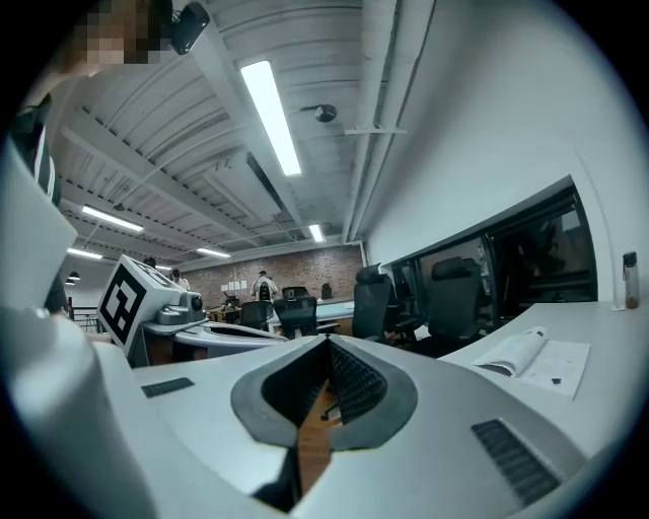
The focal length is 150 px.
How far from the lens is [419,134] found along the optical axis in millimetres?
1300

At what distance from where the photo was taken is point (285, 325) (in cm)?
167.6

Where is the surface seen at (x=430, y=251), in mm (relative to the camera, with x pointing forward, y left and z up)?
(2069, -1551, 109)

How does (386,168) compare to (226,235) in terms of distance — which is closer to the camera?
(386,168)

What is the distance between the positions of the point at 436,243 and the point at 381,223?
1708 mm

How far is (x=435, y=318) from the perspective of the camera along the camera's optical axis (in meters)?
1.20

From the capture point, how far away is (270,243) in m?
4.33

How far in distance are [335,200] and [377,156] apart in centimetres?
178.4

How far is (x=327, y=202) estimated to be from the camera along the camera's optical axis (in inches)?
129.58

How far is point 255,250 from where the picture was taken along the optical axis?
14.010ft

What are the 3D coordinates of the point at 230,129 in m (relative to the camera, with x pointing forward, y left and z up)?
(1.118, 0.985, 1.318)

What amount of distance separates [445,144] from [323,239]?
11.158 feet

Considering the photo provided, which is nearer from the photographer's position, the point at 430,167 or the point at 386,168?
the point at 430,167

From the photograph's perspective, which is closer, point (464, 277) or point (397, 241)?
point (464, 277)

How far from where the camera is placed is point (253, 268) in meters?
4.25

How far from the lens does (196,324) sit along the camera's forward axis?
0.13 m

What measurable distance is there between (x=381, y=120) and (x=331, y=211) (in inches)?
104.88

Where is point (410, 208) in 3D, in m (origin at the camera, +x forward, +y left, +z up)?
(1.918, -1.137, 0.704)

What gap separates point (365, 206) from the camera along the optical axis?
8.633 feet

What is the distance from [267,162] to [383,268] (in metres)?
3.14

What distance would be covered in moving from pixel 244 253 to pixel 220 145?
3.27 metres

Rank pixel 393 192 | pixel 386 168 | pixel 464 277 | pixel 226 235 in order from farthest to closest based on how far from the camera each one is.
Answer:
pixel 226 235, pixel 393 192, pixel 386 168, pixel 464 277

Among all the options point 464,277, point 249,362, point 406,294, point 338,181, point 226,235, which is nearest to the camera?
point 249,362
